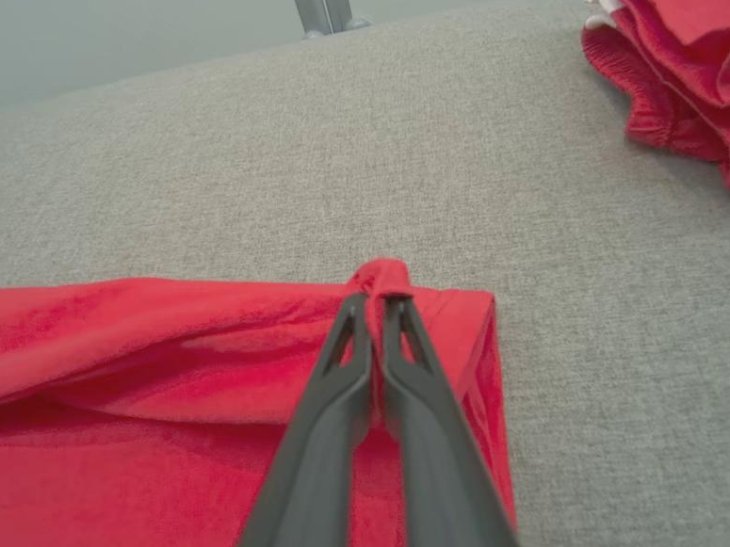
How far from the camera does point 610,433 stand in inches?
5.43

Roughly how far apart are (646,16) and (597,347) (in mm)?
137

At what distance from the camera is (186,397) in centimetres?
14.6

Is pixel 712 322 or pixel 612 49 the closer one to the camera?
pixel 712 322

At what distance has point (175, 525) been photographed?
0.425 feet

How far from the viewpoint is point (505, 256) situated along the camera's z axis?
0.180 metres

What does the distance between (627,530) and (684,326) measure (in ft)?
0.223

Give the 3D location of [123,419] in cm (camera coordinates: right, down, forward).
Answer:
(-8.1, 4.9, 15.3)

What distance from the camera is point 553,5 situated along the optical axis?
30.7 cm

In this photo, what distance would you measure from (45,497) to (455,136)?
0.218 m

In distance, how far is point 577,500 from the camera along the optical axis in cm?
13.0

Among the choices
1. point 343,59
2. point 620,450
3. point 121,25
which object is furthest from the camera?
point 121,25

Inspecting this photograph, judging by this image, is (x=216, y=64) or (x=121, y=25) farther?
(x=121, y=25)

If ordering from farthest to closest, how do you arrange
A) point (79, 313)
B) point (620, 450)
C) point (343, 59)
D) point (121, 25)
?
1. point (121, 25)
2. point (343, 59)
3. point (79, 313)
4. point (620, 450)

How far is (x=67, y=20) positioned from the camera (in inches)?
23.88

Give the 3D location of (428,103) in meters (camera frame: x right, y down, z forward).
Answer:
(0.034, -0.092, 0.250)

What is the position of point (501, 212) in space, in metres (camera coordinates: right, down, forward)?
(0.056, -0.025, 0.192)

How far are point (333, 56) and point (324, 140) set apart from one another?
0.351 feet

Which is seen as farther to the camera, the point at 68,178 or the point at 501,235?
the point at 68,178

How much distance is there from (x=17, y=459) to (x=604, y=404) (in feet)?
0.632

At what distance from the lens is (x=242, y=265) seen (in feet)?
0.662

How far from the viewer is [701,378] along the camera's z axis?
0.141 metres

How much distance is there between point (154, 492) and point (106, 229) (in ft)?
0.498
